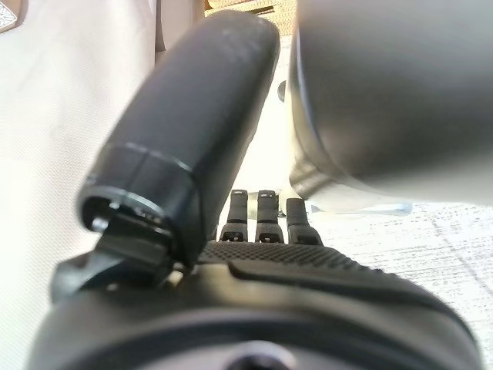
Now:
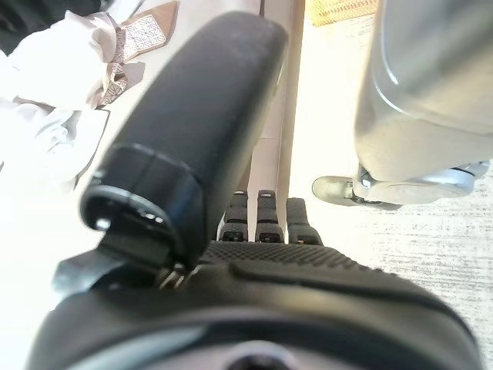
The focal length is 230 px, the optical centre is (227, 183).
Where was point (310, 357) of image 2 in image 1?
on the gripper
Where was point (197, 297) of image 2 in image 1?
on the gripper
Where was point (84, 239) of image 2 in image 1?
out of view
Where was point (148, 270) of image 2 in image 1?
on the gripper
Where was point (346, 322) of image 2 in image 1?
on the gripper
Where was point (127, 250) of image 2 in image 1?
on the gripper
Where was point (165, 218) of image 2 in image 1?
on the gripper
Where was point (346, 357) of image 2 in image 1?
on the gripper
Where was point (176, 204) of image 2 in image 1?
on the gripper
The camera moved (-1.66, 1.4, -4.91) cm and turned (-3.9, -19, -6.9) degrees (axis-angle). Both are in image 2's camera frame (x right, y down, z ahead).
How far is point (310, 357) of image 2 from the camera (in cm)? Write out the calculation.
In image 1: it moves with the camera, so can't triangulate
Depth ≈ 3.9 cm
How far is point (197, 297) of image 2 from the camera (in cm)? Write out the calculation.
In image 1: it moves with the camera, so can't triangulate
Depth ≈ 4.4 cm
